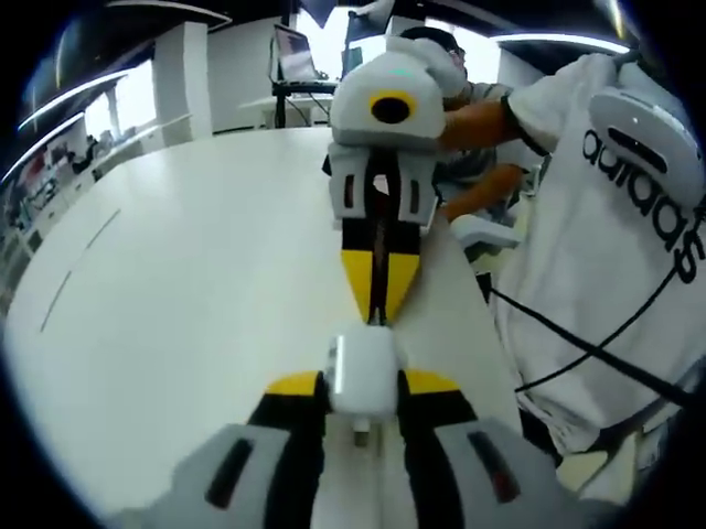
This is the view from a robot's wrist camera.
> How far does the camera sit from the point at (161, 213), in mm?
I'd say 247 mm.
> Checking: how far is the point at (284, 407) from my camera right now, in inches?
2.9 in.
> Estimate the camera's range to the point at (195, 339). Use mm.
That's 133 mm.
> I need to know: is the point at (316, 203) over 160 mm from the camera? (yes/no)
Yes
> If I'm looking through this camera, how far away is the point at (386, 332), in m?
The depth is 0.118 m.
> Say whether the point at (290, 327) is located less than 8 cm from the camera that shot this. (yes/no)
No
